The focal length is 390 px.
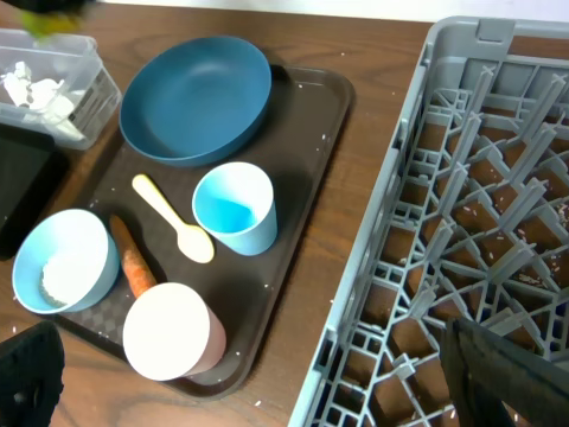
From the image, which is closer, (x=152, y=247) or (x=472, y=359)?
(x=472, y=359)

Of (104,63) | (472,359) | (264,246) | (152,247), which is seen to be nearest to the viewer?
(472,359)

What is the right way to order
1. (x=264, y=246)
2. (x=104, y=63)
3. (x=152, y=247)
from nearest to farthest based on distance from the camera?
(x=264, y=246)
(x=152, y=247)
(x=104, y=63)

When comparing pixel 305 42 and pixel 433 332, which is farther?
pixel 305 42

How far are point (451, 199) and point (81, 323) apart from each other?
0.404m

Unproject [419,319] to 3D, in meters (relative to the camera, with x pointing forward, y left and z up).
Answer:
(0.349, -0.116, -0.093)

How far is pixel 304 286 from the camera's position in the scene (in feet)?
1.289

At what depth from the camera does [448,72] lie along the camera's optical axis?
431mm

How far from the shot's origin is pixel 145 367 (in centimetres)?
29.2

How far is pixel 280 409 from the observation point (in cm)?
34.7

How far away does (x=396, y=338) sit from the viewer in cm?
35.2

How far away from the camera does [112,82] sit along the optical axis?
20.62 inches

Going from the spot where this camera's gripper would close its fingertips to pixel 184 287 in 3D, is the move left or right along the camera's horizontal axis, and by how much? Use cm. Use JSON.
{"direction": "left", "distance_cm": 7.5}

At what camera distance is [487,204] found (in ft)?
1.260

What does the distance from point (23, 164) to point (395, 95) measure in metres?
0.527

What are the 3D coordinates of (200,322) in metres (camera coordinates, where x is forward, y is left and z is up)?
(0.307, 0.068, -0.088)

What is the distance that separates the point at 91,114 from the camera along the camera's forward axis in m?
0.506

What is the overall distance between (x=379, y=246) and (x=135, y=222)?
28.5cm

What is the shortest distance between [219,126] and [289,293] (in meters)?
0.238

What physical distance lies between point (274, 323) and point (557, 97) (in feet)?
1.192

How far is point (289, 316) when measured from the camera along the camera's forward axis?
0.382m

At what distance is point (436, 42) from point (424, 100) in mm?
58

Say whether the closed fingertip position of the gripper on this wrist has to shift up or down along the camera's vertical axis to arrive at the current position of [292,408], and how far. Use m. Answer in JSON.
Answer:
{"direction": "down", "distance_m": 0.140}

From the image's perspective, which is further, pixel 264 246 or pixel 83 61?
pixel 83 61

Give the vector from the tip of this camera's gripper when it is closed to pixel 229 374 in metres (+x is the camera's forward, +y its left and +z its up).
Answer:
(0.269, 0.043, -0.119)

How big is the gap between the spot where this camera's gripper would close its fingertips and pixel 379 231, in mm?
271

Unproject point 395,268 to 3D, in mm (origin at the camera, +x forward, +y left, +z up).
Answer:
(370, -101, -51)
